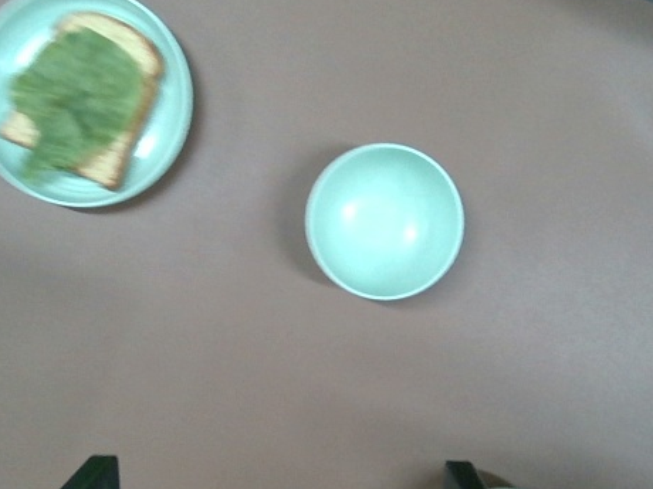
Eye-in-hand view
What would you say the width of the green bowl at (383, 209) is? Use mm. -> 136 mm
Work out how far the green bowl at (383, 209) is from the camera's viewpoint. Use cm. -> 52.3 cm
